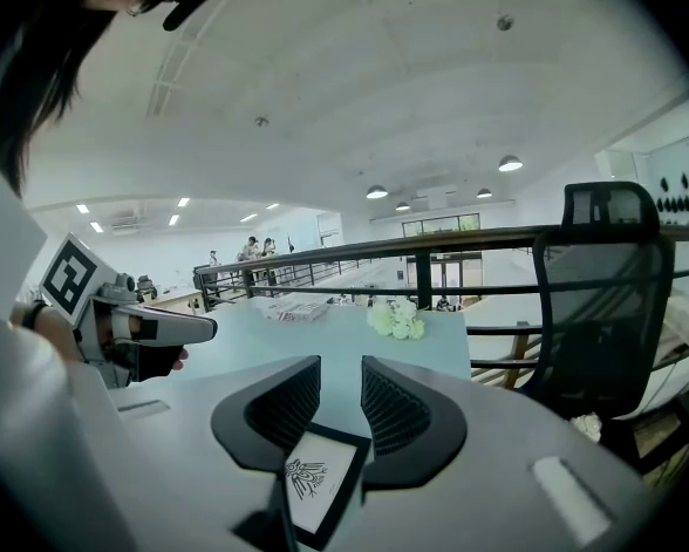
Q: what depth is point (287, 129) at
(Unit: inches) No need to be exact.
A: 92 inches.
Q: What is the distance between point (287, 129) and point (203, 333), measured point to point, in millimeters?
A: The distance is about 3394 millimeters.
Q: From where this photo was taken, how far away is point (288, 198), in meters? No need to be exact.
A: Maybe 3.65 meters.
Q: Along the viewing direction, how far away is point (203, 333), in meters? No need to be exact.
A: The camera is 0.16 meters from point (203, 333).
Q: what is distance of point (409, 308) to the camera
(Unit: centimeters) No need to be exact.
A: Around 44 centimeters.
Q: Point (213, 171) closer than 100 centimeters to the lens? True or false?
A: False.
